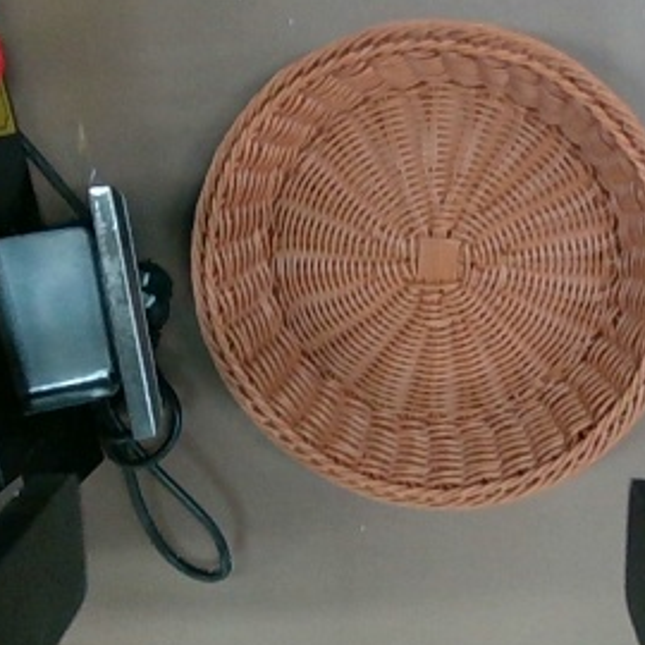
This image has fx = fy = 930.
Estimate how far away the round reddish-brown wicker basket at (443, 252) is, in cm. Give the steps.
Real span ~ 28.8 cm
Edge pixels: (441, 22), (441, 505)
Span in the image = 505 - 22 = 483 px
Depth = focal length * real span / span in the image = 930 * 28.8 / 483 = 55.5 cm
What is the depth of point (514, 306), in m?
0.577
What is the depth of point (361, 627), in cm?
64.6
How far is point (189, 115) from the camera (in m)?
0.594
